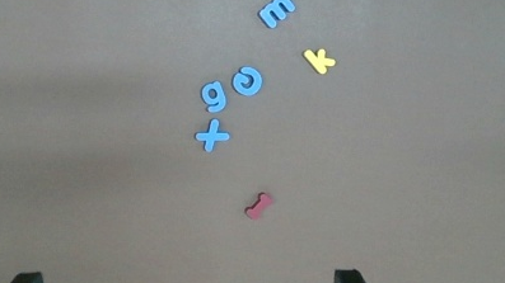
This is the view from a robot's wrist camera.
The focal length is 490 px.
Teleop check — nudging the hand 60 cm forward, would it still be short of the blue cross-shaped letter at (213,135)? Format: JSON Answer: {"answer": false}
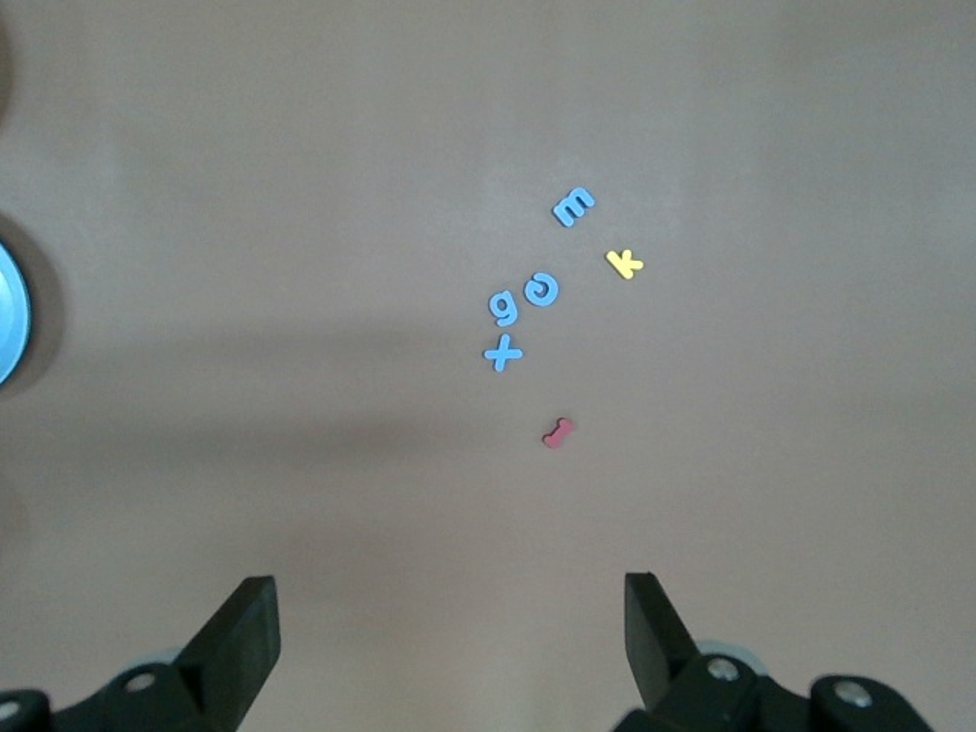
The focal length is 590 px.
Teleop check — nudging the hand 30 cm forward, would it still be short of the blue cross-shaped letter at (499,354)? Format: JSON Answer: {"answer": true}
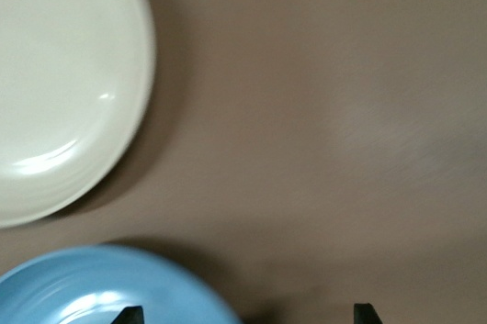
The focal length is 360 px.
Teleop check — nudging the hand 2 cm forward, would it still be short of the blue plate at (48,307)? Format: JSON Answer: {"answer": true}
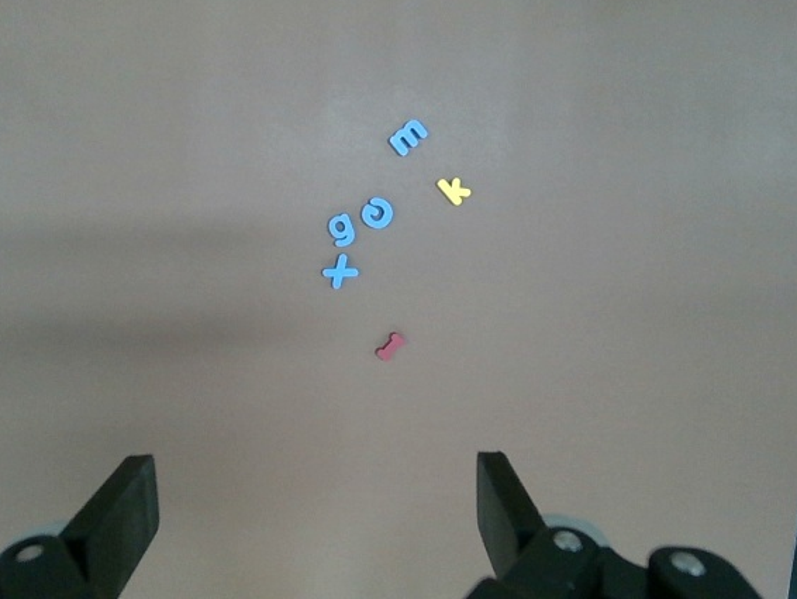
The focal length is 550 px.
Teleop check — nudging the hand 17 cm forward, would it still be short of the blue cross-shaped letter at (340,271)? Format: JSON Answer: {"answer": true}
